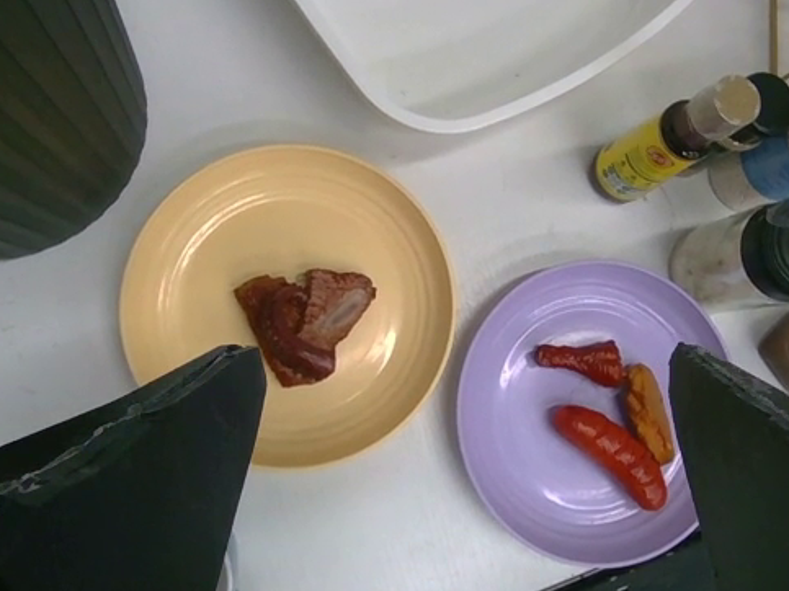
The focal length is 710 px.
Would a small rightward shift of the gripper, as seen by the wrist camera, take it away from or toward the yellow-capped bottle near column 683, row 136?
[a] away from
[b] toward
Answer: b
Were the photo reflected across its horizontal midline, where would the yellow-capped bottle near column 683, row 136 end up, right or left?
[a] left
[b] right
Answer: b
